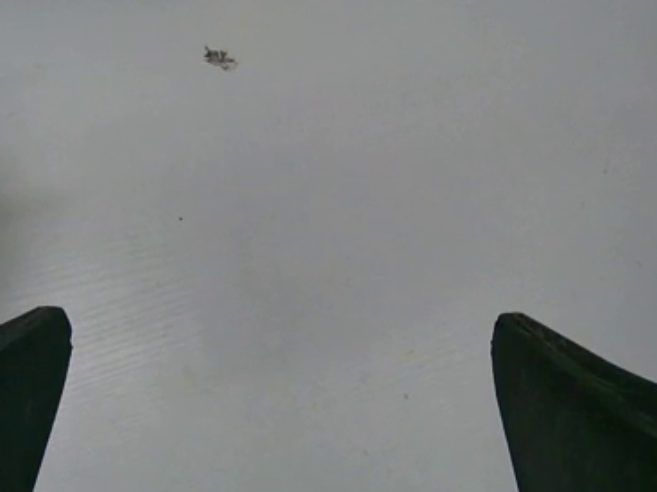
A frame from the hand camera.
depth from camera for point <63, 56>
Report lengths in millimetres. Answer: 431 mm.
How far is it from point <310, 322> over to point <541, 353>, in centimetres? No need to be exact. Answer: 28 cm.
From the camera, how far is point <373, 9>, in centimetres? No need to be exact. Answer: 49 cm.
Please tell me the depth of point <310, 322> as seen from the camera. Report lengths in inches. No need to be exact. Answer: 16 in.
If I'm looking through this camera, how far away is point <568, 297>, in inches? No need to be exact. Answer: 17 in.
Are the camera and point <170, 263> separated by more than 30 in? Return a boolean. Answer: False
